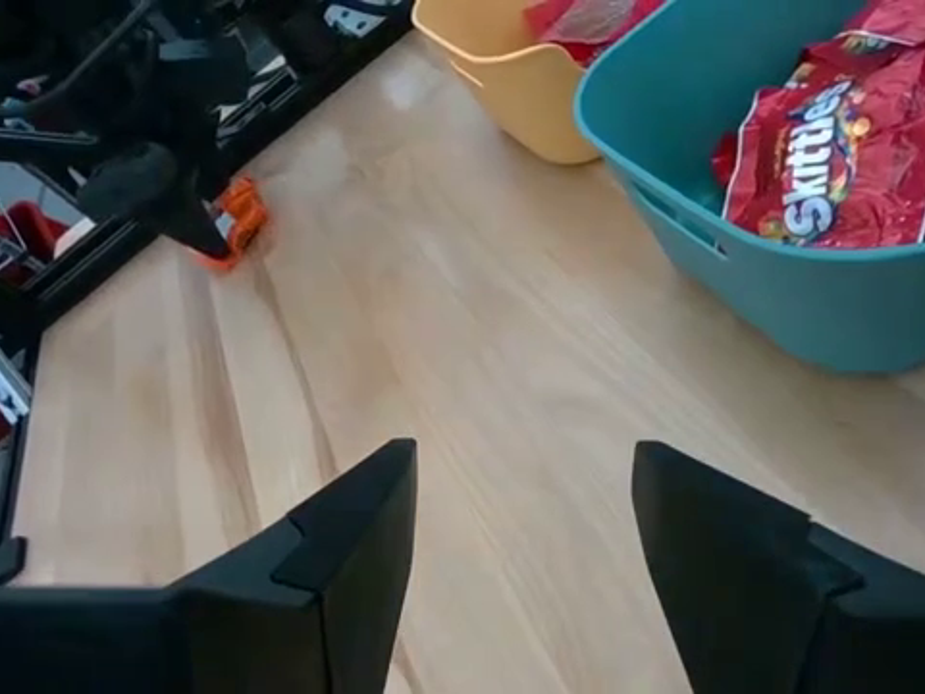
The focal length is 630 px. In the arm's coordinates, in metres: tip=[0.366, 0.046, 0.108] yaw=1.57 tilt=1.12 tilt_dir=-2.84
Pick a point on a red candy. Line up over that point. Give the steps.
Red candy: at (833, 182)
Spot straight below the gripper: (706, 620)
Error right in the image: about 0.075 m
Error up in the image: about 0.105 m
Image right, in the arm's axes = (cos(yaw), sin(yaw)) = (cos(1.57), sin(1.57)) = (0.001, 1.000)
Image up, in the arm's axes = (-sin(yaw), cos(yaw)) = (-1.000, 0.001)
Move = error right * image right + error up * image up = 0.075 * (0.001, 1.000) + 0.105 * (-1.000, 0.001) = (-0.105, 0.075) m
New position = tip + move = (0.366, 0.046) + (-0.105, 0.075) = (0.261, 0.121) m
Length of the move = sqrt((-0.105)^2 + 0.075^2) = 0.129 m
Lined up before the move (within 0.02 m)? 0.129 >= 0.02, so no
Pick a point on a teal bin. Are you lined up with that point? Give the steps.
Teal bin: at (866, 311)
Spot straight below the gripper: (706, 620)
Error right in the image: about 0.067 m
Error up in the image: about 0.057 m
Image right, in the arm's axes = (cos(yaw), sin(yaw)) = (cos(1.57), sin(1.57)) = (0.001, 1.000)
Image up, in the arm's axes = (-sin(yaw), cos(yaw)) = (-1.000, 0.001)
Move = error right * image right + error up * image up = 0.067 * (0.001, 1.000) + 0.057 * (-1.000, 0.001) = (-0.057, 0.067) m
New position = tip + move = (0.366, 0.046) + (-0.057, 0.067) = (0.309, 0.113) m
Length of the move = sqrt((-0.057)^2 + 0.067^2) = 0.088 m
Lined up (within 0.02 m)? 0.088 >= 0.02, so no
